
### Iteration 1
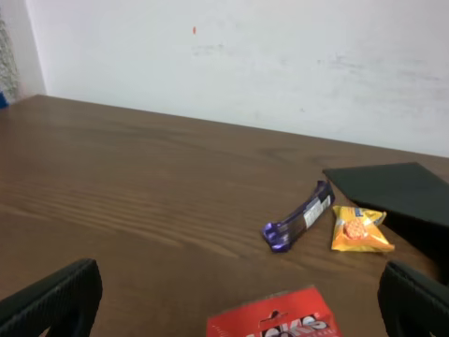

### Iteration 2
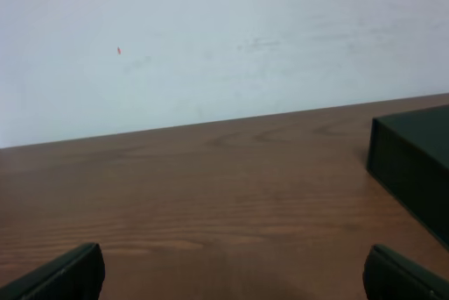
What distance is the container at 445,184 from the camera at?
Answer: 27.0 centimetres
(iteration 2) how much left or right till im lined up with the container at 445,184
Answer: Right: 20.5 centimetres
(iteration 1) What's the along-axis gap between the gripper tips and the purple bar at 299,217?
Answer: 21.4 centimetres
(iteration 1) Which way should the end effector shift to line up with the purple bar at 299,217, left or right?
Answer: Right
